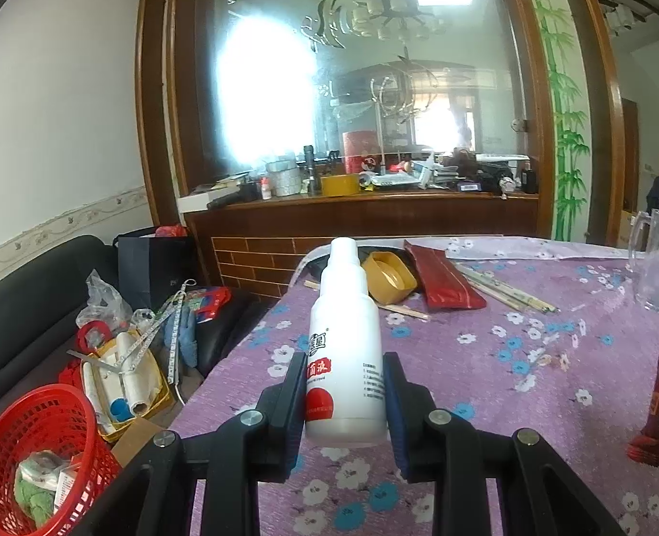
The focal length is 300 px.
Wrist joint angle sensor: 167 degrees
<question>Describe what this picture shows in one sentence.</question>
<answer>A black two-jawed gripper is in front of a table with a purple floral cloth, with a white bottle between its jaws, a cluttered ledge and large mirror behind, and a black sofa and red basket to the left.</answer>
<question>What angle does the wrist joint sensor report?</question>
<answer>The wrist joint sensor reports 167 degrees.</answer>
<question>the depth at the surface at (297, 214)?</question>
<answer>83.4 centimetres</answer>
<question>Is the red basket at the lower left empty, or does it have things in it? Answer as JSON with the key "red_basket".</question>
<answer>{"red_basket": "has things in it"}</answer>
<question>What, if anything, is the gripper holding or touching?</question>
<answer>The gripper is holding a white plastic bottle with red and black markings.</answer>
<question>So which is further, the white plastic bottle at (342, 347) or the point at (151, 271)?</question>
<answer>the point at (151, 271)</answer>
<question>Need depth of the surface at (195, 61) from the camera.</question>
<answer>93.6 centimetres</answer>
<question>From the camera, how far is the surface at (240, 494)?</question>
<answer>4.8 centimetres</answer>
